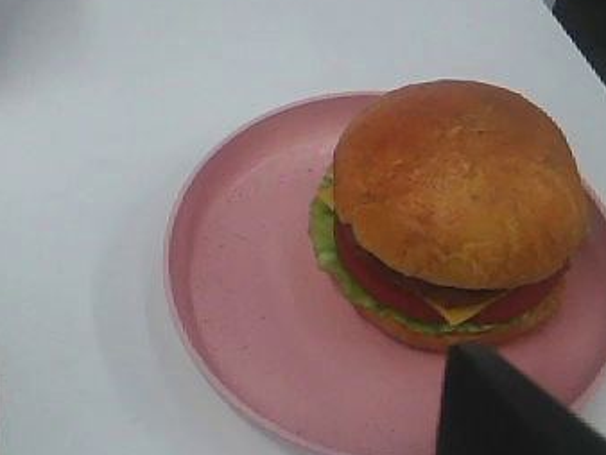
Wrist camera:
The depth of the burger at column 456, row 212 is 35 centimeters.
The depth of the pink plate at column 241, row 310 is 41 centimeters.
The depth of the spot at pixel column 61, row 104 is 51 centimeters.
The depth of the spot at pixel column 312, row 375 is 40 centimeters.
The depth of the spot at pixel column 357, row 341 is 41 centimeters.
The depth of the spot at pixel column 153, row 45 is 54 centimeters.
